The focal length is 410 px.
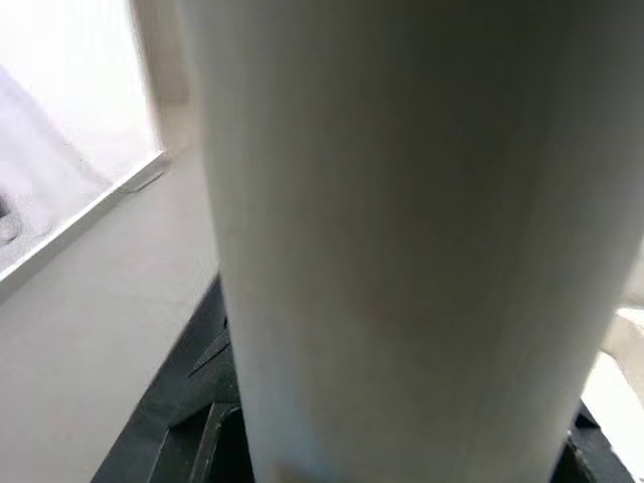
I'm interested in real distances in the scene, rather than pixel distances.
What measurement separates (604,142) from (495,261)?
0.018 m

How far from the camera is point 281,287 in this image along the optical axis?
0.054 metres

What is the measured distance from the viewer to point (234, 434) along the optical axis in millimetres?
64

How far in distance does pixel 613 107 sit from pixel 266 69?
0.039m

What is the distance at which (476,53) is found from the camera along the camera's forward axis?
0.042 metres

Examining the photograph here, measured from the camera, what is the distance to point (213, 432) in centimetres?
6.2

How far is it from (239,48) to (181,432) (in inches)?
2.21

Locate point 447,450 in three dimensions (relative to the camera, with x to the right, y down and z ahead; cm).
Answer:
(1.8, 3.0, 5.8)

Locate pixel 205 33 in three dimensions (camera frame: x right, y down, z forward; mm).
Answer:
(-13, -23, 45)

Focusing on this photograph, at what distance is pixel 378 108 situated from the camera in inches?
1.75

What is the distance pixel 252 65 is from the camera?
0.156ft

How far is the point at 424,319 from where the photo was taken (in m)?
0.049

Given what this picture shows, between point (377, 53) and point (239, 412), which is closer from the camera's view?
point (377, 53)

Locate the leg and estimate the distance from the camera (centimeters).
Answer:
(401, 242), 4.6 centimeters

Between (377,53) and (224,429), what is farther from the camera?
(224,429)

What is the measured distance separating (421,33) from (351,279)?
27mm

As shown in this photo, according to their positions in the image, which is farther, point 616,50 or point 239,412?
point 239,412

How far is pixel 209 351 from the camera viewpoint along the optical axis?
76 millimetres
